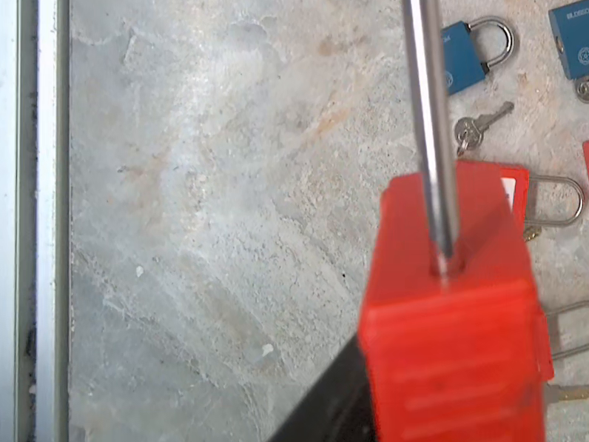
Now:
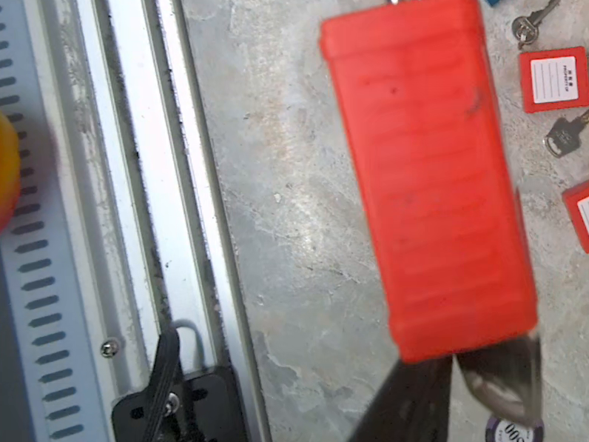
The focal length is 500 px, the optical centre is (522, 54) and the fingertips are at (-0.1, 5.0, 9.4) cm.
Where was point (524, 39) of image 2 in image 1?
[466, 144]
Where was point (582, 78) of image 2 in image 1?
[520, 199]
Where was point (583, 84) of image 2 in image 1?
[519, 206]
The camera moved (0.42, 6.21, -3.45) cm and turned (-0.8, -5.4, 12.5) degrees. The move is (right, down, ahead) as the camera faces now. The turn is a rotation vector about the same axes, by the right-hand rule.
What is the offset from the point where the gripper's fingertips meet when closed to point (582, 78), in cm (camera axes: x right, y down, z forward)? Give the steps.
Same point in image 1: (520, 199)
Lens distortion: small
Without the rotation = (520, 199) rotated by (0.8, 5.4, -12.5) degrees = (598, 184)
Disparity in y = 184 - 78 = 106 px
Pixels from centre = 184 - 54 = 130 px
Depth = (focal length * move down - pixels from centre * move ahead) / disparity = (500 * 6.21 - 130 * (-3.45)) / 106 = (3105 - (-448.5)) / 106 = 3553.5 / 106 = 33.5 cm
Right of the camera = (x - centre x) * depth / focal length = (582 - 522) * 33.5 / 500 = 4.0 cm
Down from the camera = (y - centre y) * depth / focal length = (78 - 54) * 33.5 / 500 = 1.6 cm
Offset = (right, down, depth) - fingertips = (4.0, 1.6, 33.5) - (-0.1, 5.0, 9.4) = (4.1, -3.4, 24.1) cm
Between the fingers? no
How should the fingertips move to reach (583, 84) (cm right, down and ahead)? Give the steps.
Same point in image 1: (519, 206)
Lens distortion: small
Without the rotation = (519, 206) rotated by (0.8, 5.4, -12.5) degrees = (598, 191)
Disparity in y = 191 - 84 = 107 px
Pixels from centre = 191 - 54 = 137 px
Depth = (focal length * move down - pixels from centre * move ahead) / disparity = (500 * 6.21 - 137 * (-3.45)) / 107 = (3105 - (-472.65)) / 107 = 3577.65 / 107 = 33.4 cm
Right of the camera = (x - centre x) * depth / focal length = (583 - 522) * 33.4 / 500 = 4.1 cm
Down from the camera = (y - centre y) * depth / focal length = (84 - 54) * 33.4 / 500 = 2.0 cm
Offset = (right, down, depth) - fingertips = (4.1, 2.0, 33.4) - (-0.1, 5.0, 9.4) = (4.2, -3.0, 24.0) cm
Between the fingers? no
